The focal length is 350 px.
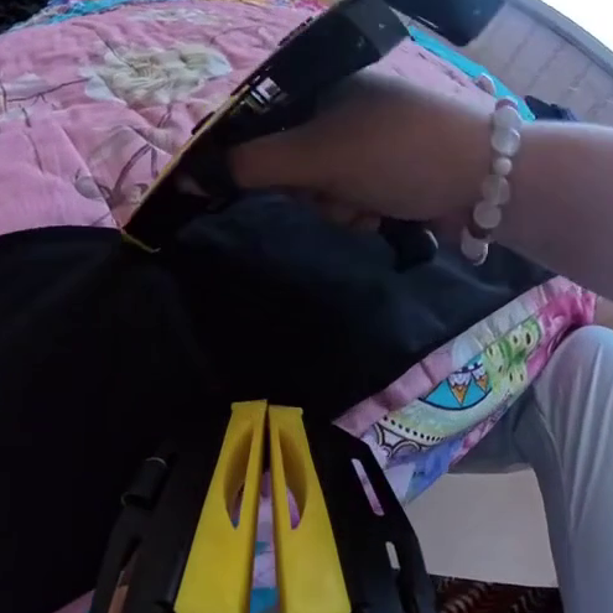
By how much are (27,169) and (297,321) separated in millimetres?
247

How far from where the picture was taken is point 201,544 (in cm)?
6.0

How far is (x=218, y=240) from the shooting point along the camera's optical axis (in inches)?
7.67

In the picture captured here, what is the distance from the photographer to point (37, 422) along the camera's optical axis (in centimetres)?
11.4

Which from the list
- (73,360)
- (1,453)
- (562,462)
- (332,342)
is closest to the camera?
(1,453)

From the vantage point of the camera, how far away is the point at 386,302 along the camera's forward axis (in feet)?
0.683

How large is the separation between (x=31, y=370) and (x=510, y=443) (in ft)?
1.583

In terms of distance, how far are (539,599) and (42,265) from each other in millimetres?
542

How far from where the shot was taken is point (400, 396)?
0.201 m

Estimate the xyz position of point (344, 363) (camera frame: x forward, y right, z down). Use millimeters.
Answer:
(178, 20, 29)

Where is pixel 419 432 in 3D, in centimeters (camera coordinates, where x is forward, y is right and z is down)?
(20.9, 7.4, 7.8)

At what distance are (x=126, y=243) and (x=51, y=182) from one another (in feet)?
0.352

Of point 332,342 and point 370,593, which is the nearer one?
point 370,593

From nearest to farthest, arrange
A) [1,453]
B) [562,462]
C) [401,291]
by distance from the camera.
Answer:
[1,453] → [401,291] → [562,462]

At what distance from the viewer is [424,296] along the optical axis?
22.3 cm

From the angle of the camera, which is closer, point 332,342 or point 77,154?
point 332,342

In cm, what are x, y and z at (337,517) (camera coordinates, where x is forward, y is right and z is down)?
(7.1, 0.8, 4.8)

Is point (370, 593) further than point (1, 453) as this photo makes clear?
No

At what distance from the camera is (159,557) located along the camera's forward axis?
5.4 cm

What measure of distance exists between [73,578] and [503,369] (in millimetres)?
335

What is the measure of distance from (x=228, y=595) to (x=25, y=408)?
0.125 m

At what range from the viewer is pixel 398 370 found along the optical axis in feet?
0.626

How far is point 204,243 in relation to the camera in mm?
191
